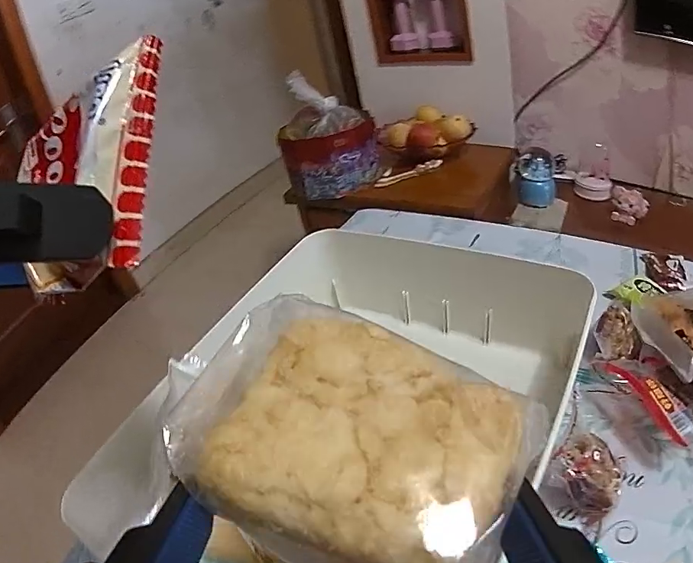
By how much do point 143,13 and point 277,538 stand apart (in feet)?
7.32

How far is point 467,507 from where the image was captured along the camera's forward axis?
0.09 metres

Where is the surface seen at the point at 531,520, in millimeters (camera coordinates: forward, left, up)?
(84, -40, -49)

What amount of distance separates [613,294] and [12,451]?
1854mm

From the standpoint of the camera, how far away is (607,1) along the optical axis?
0.92 metres

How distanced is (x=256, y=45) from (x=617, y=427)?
2.59 meters

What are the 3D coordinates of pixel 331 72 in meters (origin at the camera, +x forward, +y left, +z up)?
(2.874, 0.102, 1.391)

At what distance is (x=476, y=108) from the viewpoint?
1.23m

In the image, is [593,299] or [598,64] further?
[598,64]

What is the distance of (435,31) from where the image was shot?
1206 mm

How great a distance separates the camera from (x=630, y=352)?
0.31 m

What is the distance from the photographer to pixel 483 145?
1.24m

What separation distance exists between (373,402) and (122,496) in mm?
256

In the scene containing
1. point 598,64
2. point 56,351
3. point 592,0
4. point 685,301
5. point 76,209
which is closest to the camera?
point 76,209

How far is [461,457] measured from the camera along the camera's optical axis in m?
0.10

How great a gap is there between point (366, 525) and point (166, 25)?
229.7 centimetres

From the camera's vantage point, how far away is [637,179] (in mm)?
1168

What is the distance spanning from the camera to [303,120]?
112.5 cm

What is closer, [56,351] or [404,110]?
[404,110]

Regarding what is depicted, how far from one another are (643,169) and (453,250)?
1.15 m

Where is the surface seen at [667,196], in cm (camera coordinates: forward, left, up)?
(110.4, -91.1, 28.2)

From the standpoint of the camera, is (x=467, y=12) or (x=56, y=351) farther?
(x=56, y=351)

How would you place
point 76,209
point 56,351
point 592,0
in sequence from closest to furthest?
point 76,209, point 592,0, point 56,351
